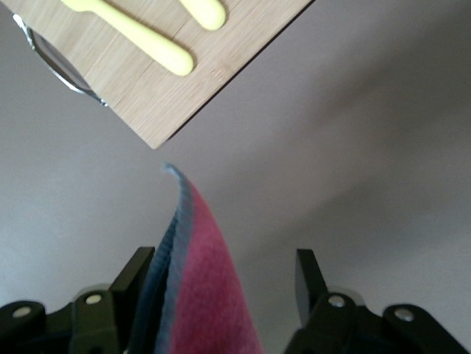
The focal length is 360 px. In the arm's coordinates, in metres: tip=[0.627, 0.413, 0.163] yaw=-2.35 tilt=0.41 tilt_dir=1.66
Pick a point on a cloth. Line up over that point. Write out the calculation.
Cloth: pixel (191, 282)
Going straight down, the gripper lands at: (286, 131)
Gap right in the picture ≈ -0.005 m
Gap up in the picture ≈ 0.015 m (as if seen from straight overhead; perspective puts the point's pixel below the landing spot)
Picture right, in the arm's axes = (cos(yaw), sin(yaw)) = (cos(-2.35), sin(-2.35)) = (-0.703, -0.711)
Picture up, in the arm's axes = (-sin(yaw), cos(yaw)) = (0.711, -0.703)
Move = gap right × picture right + gap up × picture up = -0.005 × (-0.703, -0.711) + 0.015 × (0.711, -0.703) = (0.014, -0.007) m
Goal = tip + move = (0.627, 0.413) + (0.014, -0.007) = (0.641, 0.406) m
Length of the move = √(0.014² + (-0.007)²) = 0.016 m
Lined up before moving (within 0.02 m)? 0.016 < 0.02, so yes
